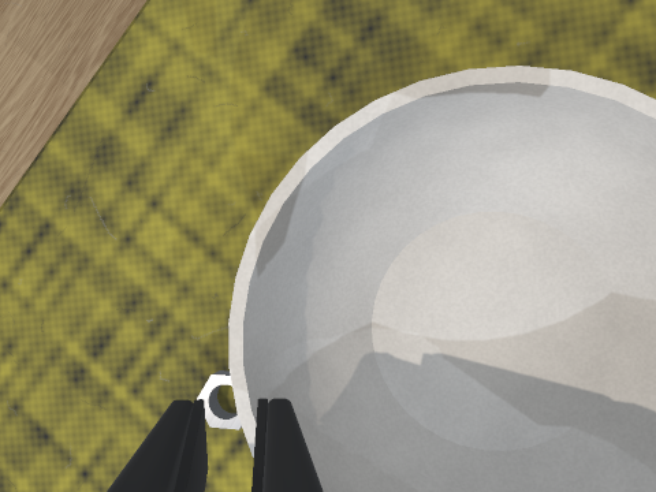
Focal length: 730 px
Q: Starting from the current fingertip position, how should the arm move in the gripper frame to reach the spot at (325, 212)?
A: 17 millimetres to the right, 25 millimetres up, 45 millimetres forward
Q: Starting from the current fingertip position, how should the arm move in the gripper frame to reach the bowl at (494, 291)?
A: 56 millimetres to the right, 5 millimetres up, 48 millimetres forward
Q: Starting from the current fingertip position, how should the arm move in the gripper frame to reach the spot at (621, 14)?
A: 84 millimetres to the right, 65 millimetres up, 67 millimetres forward
